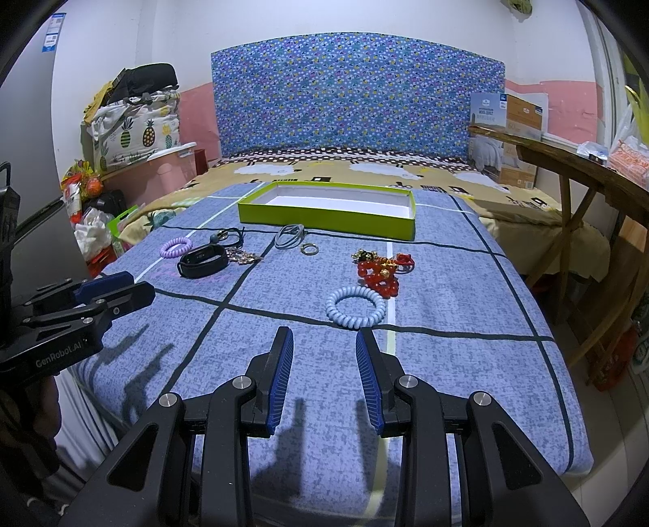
[request] Work out how far the lime-green box located at (324, 217) is from the patterned headboard located at (357, 93). I need it in centimetres. Roughly is fine. Number only.
[reply] 135
[request] Depth estimate for the patterned headboard located at (357, 93), please. I need it in centimetres. Roughly is fine. Number only.
[reply] 123
[request] Guess how far the lime-green box located at (324, 217) is from the lens. I need it in centimetres. Roughly is fine. Number only.
[reply] 35
[request] what depth is the spot at pixel (301, 192) at
I need it in centimetres. Roughly is fine. Number only.
[reply] 50
[request] Does the spot at pixel (402, 140) lie beyond 60 cm of the camera?
[reply] yes
[request] Between the spot at pixel (133, 339) and the spot at pixel (198, 273), which is further from where the shot was taken?
[reply] spot at pixel (198, 273)
[request] quick q: the spot at pixel (392, 71) under 49 cm from the cam?
[reply] no
